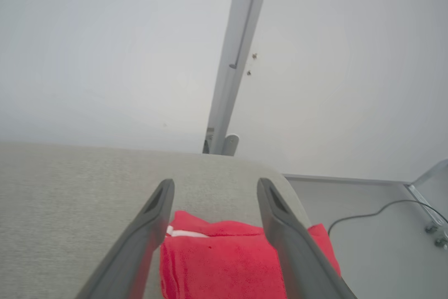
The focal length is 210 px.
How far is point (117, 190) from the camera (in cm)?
29.9
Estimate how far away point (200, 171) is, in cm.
37.3
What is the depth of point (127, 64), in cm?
41.9
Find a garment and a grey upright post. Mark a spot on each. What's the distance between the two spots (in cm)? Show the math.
Garment: pixel (215, 261), depth ~ 22.1 cm
Grey upright post: pixel (231, 74), depth ~ 51.3 cm
Offset across the image ~ 31.2 cm
Depth offset = 51.3 - 22.1 = 29.2 cm
Total distance = sqrt(offset across the image**2 + depth offset**2) = sqrt(31.2**2 + 29.2**2) = 42.7 cm
